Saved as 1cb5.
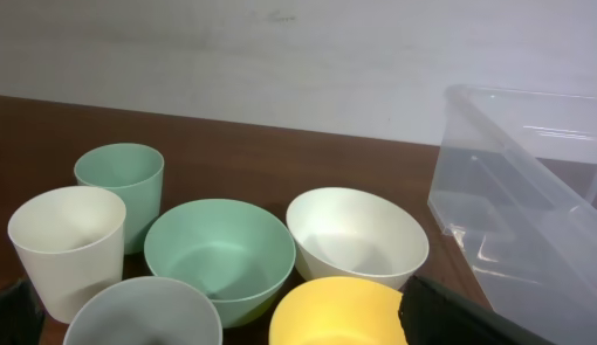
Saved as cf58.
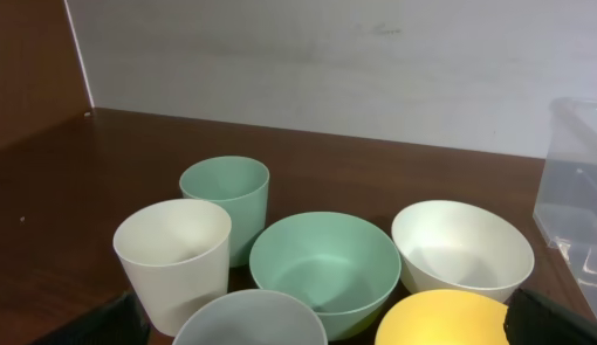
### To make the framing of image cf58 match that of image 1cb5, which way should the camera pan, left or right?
right

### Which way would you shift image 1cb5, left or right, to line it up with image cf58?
right

